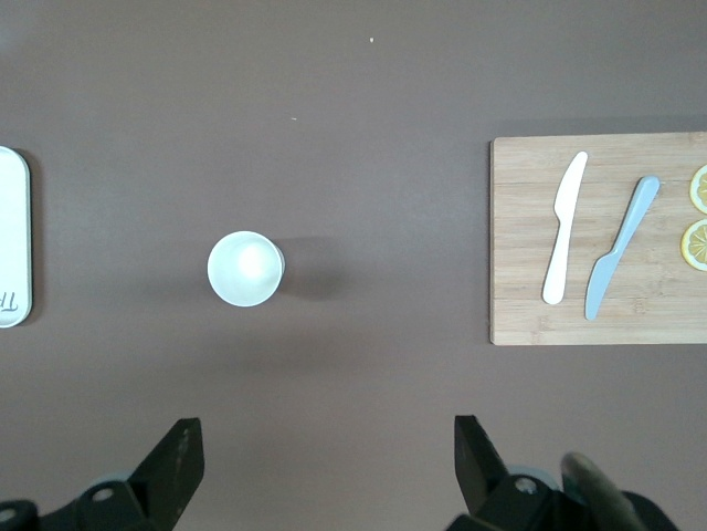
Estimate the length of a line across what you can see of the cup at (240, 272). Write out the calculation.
Actual size ≈ 8.5 cm
Edges: (218, 295), (271, 242)
Apparent size = √((271 − 218)² + (295 − 242)²) = 75 px
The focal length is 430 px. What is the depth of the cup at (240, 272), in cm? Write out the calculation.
Distance = focal length × actual size ÷ apparent size = 430 × 8.5 ÷ 75 = 48.7 cm
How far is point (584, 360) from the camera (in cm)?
50.6
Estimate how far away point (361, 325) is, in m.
0.515
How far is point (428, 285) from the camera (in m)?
0.508
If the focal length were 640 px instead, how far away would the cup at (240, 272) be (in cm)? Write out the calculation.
Distance = focal length × actual size ÷ apparent size = 640 × 8.5 ÷ 75 = 72.5 cm
